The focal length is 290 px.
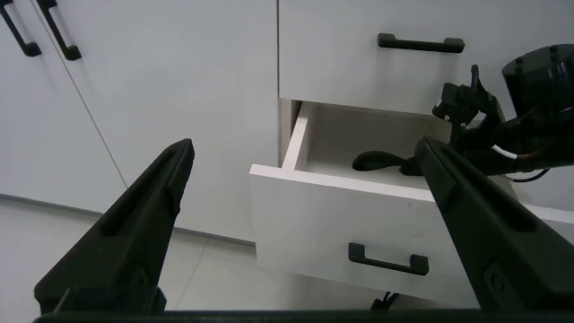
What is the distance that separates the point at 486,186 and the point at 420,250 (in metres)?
0.322

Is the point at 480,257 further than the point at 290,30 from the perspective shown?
No

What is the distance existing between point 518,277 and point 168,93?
524 mm

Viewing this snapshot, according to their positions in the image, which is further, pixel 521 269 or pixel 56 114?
pixel 56 114

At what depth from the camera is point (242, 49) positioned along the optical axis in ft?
1.402

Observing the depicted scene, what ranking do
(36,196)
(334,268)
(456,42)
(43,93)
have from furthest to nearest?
(36,196)
(43,93)
(334,268)
(456,42)

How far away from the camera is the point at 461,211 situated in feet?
0.327

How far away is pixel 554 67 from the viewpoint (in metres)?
0.263

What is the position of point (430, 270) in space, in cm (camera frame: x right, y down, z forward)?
(19.9, 14.4, 40.1)

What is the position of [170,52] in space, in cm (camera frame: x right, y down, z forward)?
(-17.8, -17.5, 45.1)

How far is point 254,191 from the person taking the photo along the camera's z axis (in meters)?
0.369

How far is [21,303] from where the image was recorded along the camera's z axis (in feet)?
2.423

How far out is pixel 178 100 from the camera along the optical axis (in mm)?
507

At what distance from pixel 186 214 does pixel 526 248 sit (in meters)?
0.723

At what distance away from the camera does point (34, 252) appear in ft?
2.734

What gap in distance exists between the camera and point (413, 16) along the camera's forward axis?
361 mm

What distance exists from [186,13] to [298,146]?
0.244m
